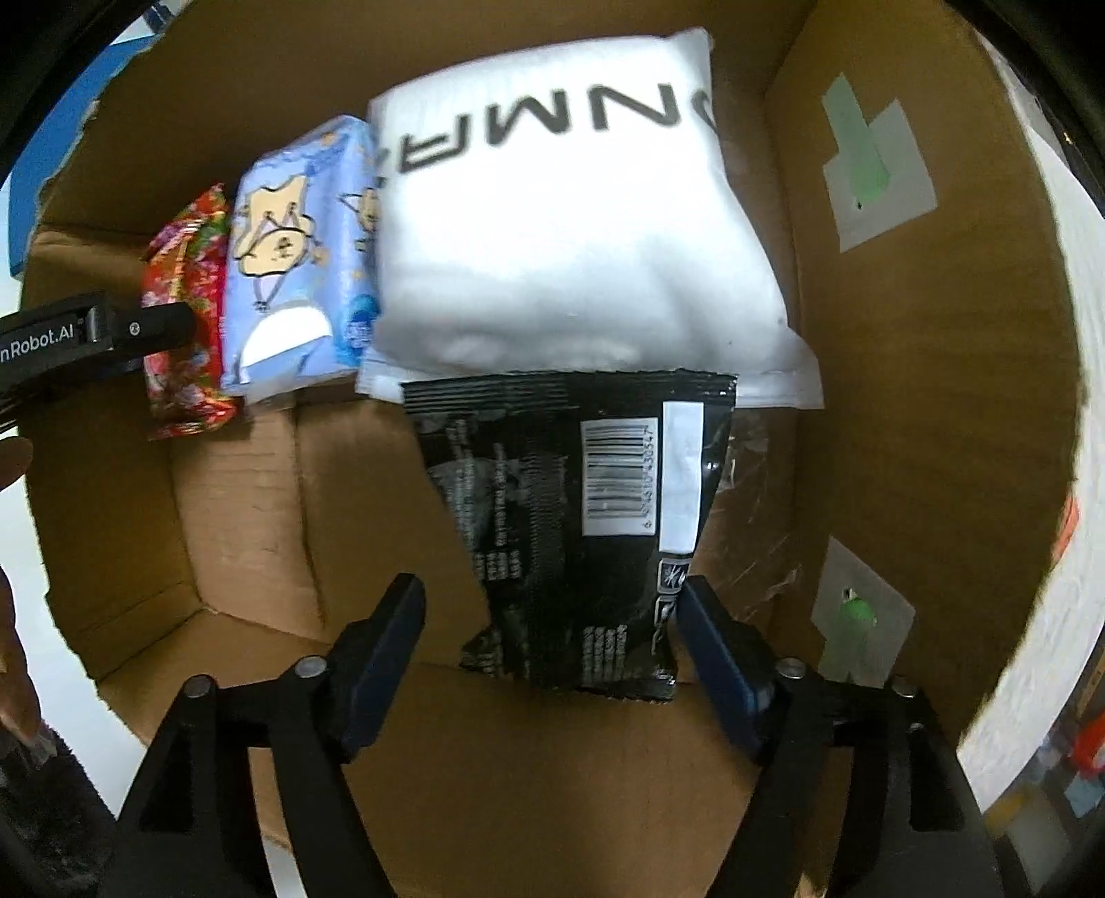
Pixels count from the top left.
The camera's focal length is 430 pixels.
### Using the barcode as the anchor, say whether the cardboard box at (228, 553) is right or left of it in the image.
1. right
2. left
2

### Depth from the camera, the barcode as reference: is the cardboard box at (228, 553) closer or farther?
1. farther
2. closer
1

### Is a finger opening of 4.3 centimetres wide enough for the barcode?
1. No
2. Yes
2

